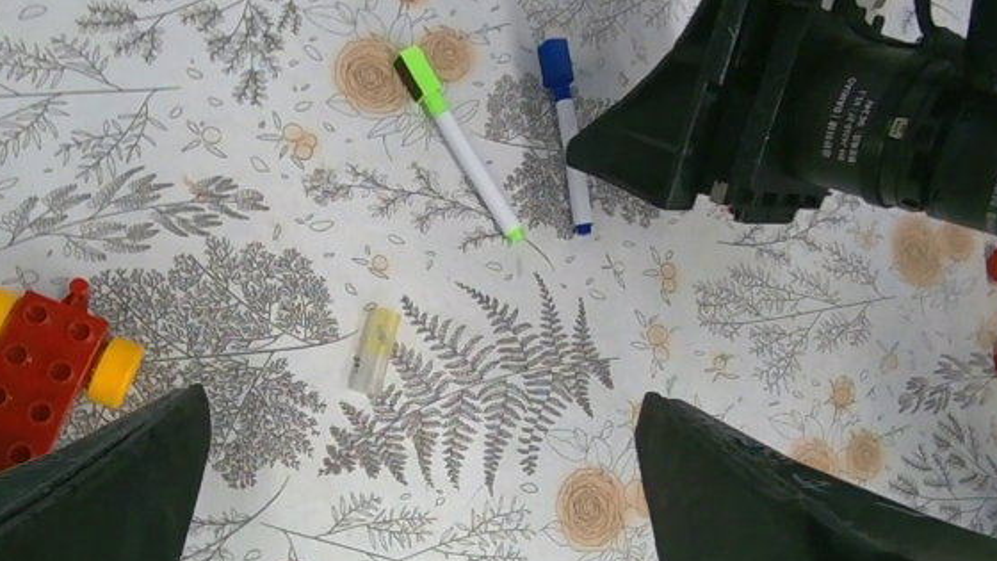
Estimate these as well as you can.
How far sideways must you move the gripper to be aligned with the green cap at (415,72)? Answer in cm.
Left by 0.6 centimeters
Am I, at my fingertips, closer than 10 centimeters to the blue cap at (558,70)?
No
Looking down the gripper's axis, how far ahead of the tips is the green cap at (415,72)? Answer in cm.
24.6 centimeters
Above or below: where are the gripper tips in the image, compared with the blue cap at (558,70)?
Below
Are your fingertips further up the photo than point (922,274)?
No
